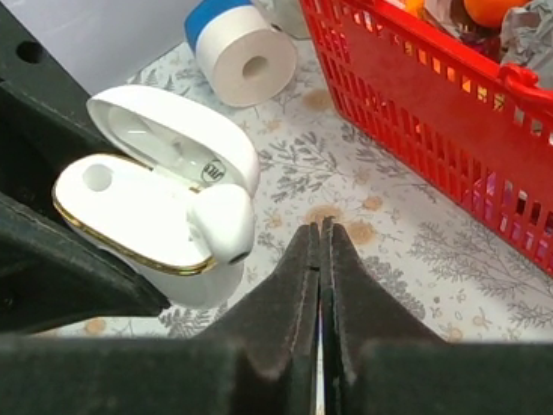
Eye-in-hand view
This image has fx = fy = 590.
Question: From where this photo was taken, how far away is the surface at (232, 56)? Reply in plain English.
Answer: Maybe 68.0 cm.

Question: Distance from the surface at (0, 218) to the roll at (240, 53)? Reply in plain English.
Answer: It's about 55.2 cm.

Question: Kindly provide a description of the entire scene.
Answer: On the left, dark gripper parts hold an open white case with gold-coloured trim, and an earbud is partly out of its slot. Behind it, a white roll with a blue portion lies on a light surface decorated with grey plant motifs and tan spots. A red slatted basket containing assorted items, including something orange, stands at the upper right, while further dark gripper parts appear at the bottom.

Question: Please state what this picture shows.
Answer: The picture shows a black gripper holding an open white earbud case above a floral-patterned surface, with a white roll and a red plastic basket nearby.

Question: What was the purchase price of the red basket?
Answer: The price of the red basket cannot be determined from the photo.

